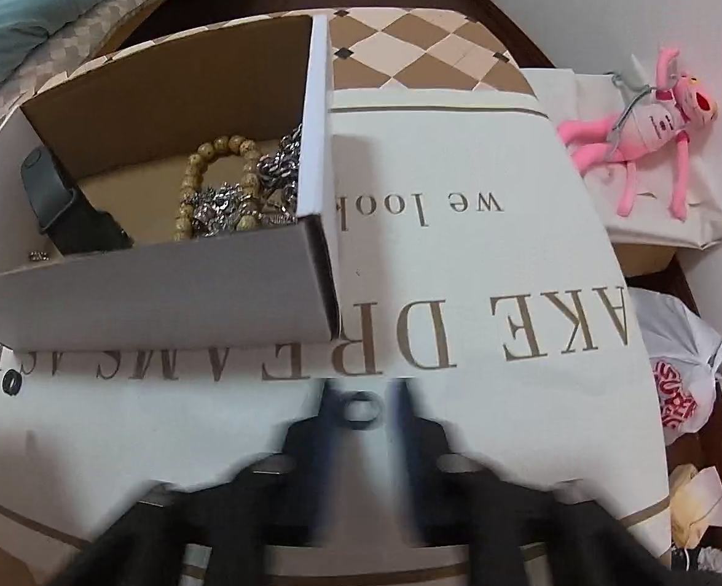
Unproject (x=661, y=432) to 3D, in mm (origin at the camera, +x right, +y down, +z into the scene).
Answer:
(129, 60, 116)

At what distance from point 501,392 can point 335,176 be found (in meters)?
0.122

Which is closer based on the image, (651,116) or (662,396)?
(662,396)

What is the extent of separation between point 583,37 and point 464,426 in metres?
1.083

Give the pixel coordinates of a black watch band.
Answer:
[66, 209]

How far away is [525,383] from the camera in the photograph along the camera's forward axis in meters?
0.130

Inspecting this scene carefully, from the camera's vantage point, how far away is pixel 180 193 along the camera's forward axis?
165mm

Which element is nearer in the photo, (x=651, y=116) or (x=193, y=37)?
(x=193, y=37)

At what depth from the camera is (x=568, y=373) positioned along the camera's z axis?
13.1 centimetres

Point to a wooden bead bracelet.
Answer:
(201, 162)

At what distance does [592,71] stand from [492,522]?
1.069 meters

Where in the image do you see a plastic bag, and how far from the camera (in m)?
(674, 369), 0.395 m

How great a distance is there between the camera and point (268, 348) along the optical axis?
0.454 ft

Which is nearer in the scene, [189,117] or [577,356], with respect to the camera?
[577,356]

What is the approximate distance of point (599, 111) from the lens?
0.585m

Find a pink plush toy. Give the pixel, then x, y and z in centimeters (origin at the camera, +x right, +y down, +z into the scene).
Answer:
[650,123], at (50.2, -29.6, 46.6)

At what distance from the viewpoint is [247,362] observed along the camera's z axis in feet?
0.447

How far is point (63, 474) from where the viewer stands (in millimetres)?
111

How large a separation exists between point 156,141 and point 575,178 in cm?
23.2

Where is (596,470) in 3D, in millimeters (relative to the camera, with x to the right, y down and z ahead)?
(90, 68, 113)

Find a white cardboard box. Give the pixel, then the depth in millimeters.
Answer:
(134,301), 99 millimeters

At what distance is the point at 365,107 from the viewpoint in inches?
7.98
